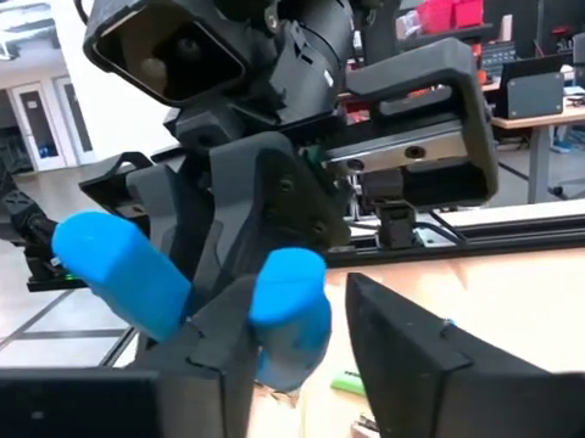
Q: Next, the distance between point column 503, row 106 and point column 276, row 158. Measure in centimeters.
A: 219.0 centimeters
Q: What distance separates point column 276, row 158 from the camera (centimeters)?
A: 12.7 centimeters
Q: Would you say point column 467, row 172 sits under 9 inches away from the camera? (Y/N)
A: Y
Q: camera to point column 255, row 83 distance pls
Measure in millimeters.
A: 149 millimeters
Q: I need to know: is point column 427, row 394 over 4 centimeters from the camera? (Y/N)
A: Y
